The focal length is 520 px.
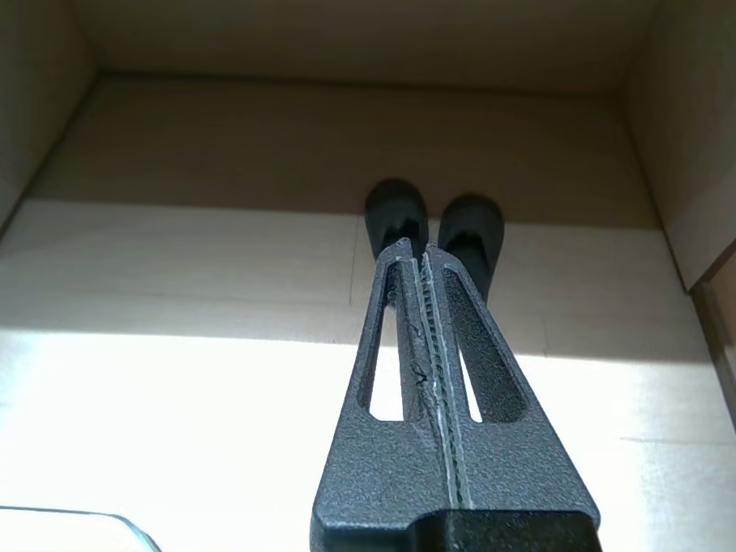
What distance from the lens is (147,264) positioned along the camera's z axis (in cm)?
87.6

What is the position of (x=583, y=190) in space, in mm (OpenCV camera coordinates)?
(410, -163, 985)

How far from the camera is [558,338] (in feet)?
2.636

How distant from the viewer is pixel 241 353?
786 millimetres

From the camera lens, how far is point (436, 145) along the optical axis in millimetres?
1052

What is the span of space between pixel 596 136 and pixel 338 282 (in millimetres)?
643

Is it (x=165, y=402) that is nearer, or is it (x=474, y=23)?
(x=165, y=402)

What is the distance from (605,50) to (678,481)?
839mm

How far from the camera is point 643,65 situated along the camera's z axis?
1.033 m

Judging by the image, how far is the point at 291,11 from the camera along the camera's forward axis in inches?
40.93

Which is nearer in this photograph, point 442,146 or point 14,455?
point 14,455

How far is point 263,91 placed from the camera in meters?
1.142

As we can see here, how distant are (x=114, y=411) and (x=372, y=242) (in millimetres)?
462

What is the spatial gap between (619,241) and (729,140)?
0.755ft

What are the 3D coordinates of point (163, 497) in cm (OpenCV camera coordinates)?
(-26.2, 28.3, 66.8)

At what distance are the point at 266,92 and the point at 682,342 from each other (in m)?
0.935

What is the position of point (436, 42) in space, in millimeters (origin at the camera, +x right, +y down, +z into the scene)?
(141, -481, 1072)

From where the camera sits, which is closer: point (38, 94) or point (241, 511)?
point (241, 511)

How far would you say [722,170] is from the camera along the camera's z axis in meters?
0.765

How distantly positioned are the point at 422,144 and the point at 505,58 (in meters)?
0.267

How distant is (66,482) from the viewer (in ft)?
2.226
